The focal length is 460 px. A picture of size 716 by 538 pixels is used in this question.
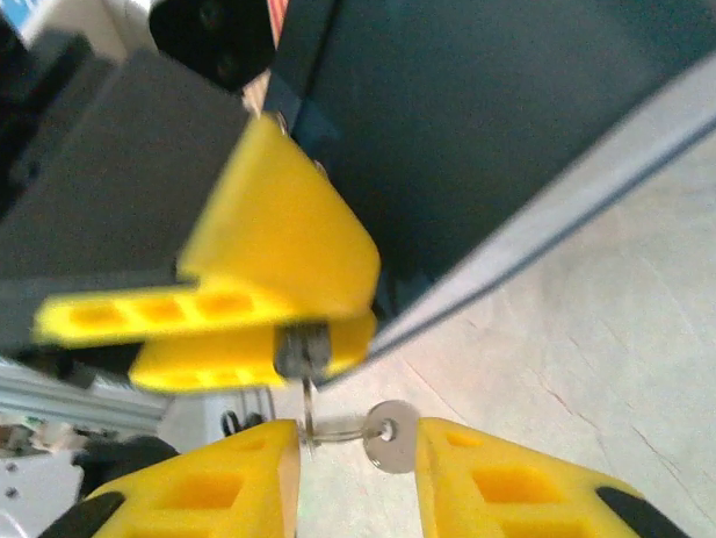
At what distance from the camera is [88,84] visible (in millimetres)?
92

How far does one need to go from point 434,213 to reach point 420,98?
2.2 centimetres

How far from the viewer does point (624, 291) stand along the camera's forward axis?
0.721 ft

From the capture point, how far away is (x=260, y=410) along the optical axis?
463 mm

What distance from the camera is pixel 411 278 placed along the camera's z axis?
103 mm

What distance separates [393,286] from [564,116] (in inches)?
2.18

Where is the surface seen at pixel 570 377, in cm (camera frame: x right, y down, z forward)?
(10.5, 5.3, 22.5)

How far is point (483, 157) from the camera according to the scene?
76 millimetres

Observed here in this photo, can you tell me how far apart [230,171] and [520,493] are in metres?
0.07

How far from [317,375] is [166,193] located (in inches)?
2.09

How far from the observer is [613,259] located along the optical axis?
0.23 metres

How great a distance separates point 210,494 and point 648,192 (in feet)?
0.79

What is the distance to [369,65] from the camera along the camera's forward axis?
3.31 inches

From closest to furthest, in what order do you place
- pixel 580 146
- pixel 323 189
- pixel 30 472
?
pixel 580 146
pixel 323 189
pixel 30 472

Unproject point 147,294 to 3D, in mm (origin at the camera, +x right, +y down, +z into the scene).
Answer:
(-34, 4, 72)

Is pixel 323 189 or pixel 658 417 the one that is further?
pixel 658 417

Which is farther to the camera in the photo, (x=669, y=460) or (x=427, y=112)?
(x=669, y=460)

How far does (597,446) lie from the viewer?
20.5 centimetres

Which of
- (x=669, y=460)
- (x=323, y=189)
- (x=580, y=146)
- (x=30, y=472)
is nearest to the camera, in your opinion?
(x=580, y=146)

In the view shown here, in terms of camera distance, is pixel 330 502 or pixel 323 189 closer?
pixel 323 189

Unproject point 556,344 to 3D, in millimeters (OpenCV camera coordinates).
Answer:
(103, 39, 238)

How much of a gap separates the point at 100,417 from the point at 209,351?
2.123 ft

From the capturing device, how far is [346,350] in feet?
0.38
